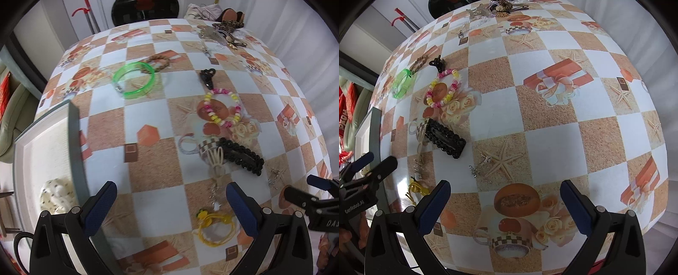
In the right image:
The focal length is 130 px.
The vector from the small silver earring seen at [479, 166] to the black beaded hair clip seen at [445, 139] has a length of 6.0 centimeters.
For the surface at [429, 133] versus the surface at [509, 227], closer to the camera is the surface at [509, 227].
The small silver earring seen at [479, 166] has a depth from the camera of 15.3 centimeters.
